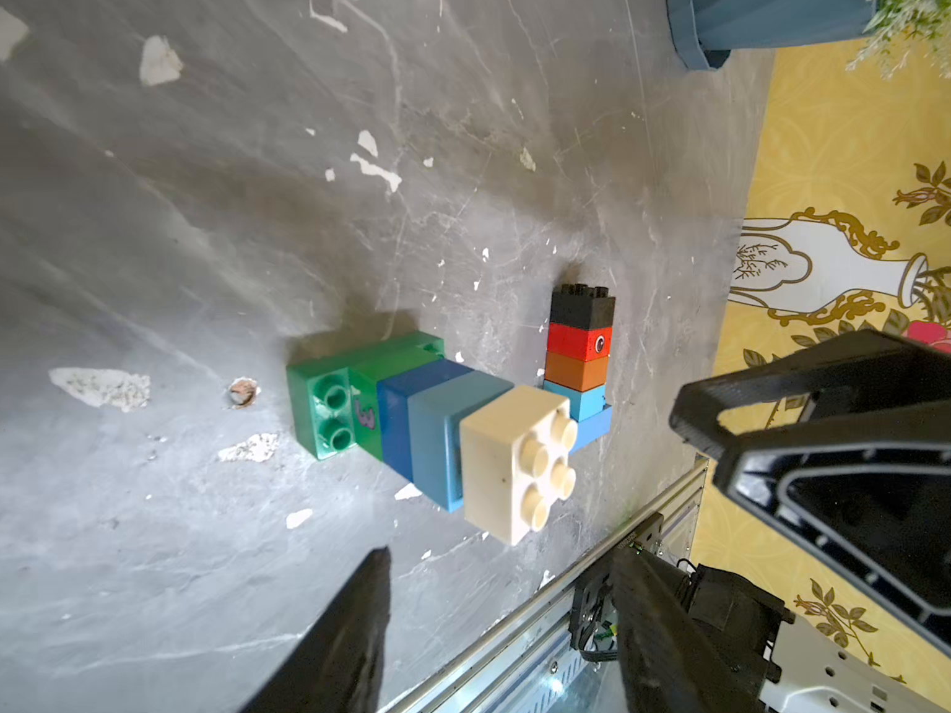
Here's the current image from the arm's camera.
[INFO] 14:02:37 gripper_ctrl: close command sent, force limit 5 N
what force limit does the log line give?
5 N
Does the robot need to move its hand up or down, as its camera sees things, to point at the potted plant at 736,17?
Up.
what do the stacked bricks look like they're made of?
plastic
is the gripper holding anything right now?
no, nothing
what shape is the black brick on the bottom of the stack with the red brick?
the black brick is actually at the top of that stack, and it looks like a block with studs.
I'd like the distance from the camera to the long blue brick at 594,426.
About 29.2 cm.
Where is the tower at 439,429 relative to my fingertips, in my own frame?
1.7 cm left, 0.9 cm up, 3.8 cm forward.
